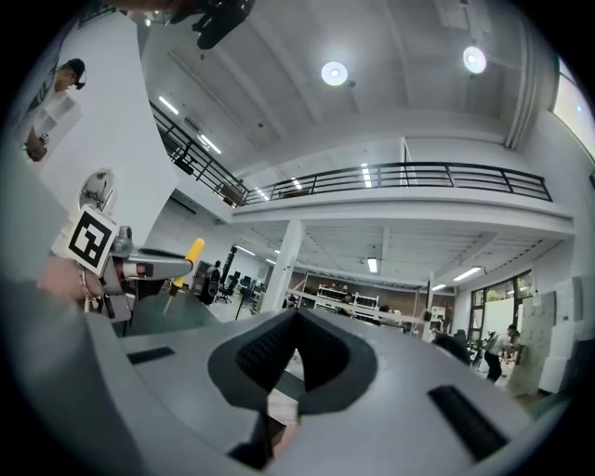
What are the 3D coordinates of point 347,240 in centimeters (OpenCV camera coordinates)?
(114.4, 1.9, 330.1)

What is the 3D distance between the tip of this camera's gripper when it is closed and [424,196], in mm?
2227

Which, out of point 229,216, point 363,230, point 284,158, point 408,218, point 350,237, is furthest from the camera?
point 284,158

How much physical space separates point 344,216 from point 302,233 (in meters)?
0.855

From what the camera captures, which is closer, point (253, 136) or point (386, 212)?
point (386, 212)

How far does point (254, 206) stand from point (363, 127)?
3.721m

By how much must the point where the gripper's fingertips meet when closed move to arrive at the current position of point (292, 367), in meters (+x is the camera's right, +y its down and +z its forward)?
(-0.121, 2.035, 1.695)

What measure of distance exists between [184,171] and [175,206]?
1.228m

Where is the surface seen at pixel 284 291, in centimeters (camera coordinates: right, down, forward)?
(-26.5, 85.1, 220.1)

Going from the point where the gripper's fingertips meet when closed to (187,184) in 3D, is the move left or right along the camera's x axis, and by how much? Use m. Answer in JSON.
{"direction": "left", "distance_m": 2.851}

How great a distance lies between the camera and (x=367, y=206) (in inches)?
75.64

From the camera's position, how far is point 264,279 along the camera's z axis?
22.031ft

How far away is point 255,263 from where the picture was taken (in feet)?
21.834

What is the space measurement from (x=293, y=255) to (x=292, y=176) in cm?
539.1

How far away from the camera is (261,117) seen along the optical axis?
419.5cm

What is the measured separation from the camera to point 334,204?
7.320ft

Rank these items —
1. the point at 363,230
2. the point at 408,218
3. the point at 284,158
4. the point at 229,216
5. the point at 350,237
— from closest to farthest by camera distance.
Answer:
the point at 408,218, the point at 363,230, the point at 350,237, the point at 229,216, the point at 284,158

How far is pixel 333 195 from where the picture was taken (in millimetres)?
2212

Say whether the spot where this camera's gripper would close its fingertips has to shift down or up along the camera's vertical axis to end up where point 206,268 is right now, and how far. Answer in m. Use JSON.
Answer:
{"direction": "down", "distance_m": 0.953}

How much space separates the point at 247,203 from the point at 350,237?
3.435 meters

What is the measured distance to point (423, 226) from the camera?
5.102 feet

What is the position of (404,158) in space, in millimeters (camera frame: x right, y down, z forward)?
(3013, -2338, 3136)

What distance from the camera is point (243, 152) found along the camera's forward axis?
581.4cm

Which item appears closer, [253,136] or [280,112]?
[280,112]

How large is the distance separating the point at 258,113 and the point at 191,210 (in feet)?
13.926

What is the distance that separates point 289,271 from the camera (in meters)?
2.287
